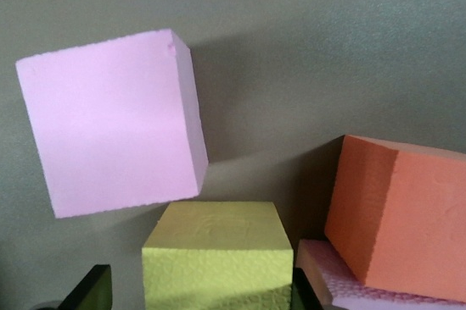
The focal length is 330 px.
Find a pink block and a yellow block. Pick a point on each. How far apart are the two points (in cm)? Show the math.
Pink block: pixel (110, 121), depth: about 12.3 cm
Yellow block: pixel (218, 281), depth: about 13.0 cm
Gap in the image plane: about 7.5 cm
Depth gap = 13.0 - 12.3 = 0.7 cm
Distance = sqrt(gap in the image plane^2 + depth gap^2) = sqrt(7.5^2 + 0.7^2) = 7.5 cm
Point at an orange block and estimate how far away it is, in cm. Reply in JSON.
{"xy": [407, 219], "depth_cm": 13.2}
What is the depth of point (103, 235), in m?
0.198
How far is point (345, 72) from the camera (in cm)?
17.7
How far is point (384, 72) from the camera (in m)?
0.177
